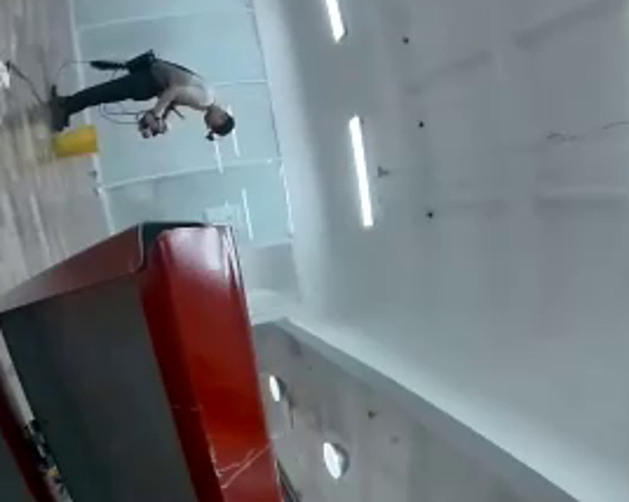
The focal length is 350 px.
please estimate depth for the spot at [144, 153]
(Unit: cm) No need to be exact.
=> About 429 cm.
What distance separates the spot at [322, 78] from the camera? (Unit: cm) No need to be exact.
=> About 524 cm.
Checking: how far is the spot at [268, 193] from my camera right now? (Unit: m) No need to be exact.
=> About 5.03 m.
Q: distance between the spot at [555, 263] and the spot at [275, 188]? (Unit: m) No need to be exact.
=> About 3.44 m.
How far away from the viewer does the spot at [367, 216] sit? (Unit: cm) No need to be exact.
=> About 422 cm.
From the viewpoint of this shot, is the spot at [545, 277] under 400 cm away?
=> Yes.
